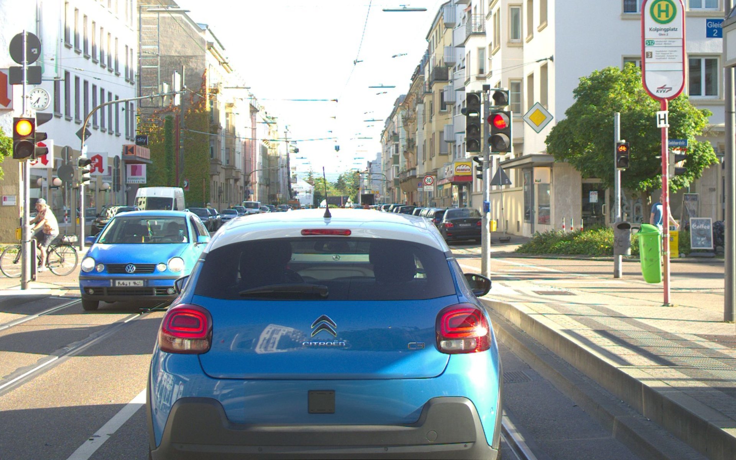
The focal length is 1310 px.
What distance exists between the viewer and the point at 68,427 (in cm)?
902

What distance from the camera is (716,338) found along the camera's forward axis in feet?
40.4

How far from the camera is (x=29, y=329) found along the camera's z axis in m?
16.3

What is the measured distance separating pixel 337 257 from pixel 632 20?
44.7 metres

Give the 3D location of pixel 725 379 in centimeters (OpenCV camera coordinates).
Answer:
(250, 106, 913)

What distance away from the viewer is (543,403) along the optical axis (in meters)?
10.2

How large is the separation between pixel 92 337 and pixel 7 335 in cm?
106

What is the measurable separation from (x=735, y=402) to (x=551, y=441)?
1231 mm

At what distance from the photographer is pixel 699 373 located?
9.55m

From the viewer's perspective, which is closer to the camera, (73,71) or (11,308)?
(11,308)

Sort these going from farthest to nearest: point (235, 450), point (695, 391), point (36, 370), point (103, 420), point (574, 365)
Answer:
point (36, 370), point (574, 365), point (103, 420), point (695, 391), point (235, 450)

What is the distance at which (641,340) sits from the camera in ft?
38.6

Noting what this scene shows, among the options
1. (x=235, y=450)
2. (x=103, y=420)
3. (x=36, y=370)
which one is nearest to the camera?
(x=235, y=450)

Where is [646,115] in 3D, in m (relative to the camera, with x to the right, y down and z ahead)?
(8.28, -3.21, 38.69)

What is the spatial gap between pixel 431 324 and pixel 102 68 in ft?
192

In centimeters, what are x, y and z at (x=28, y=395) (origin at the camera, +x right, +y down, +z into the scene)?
(-272, 136, 1057)

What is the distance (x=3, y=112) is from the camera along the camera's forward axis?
161ft

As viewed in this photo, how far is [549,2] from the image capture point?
53.3 meters

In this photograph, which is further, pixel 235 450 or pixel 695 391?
pixel 695 391

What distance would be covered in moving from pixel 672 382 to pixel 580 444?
2.70 ft

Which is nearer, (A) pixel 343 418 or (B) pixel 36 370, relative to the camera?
(A) pixel 343 418

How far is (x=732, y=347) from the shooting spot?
1157cm

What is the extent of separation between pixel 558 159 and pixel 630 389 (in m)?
39.4
